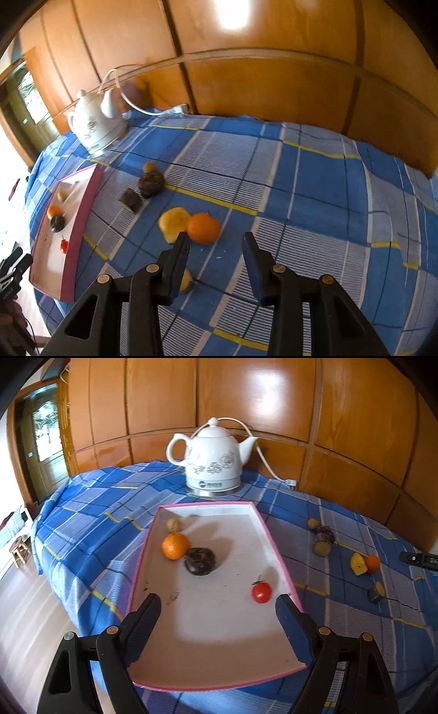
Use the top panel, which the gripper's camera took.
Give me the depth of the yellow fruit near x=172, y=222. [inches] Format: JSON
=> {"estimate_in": 7.9}
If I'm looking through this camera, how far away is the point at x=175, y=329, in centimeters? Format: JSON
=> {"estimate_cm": 14.0}
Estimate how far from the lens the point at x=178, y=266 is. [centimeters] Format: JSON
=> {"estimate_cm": 8.1}
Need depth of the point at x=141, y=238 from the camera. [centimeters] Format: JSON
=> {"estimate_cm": 21.9}
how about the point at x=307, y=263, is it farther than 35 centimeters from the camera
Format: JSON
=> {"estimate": false}
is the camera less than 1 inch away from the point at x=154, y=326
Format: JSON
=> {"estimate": false}
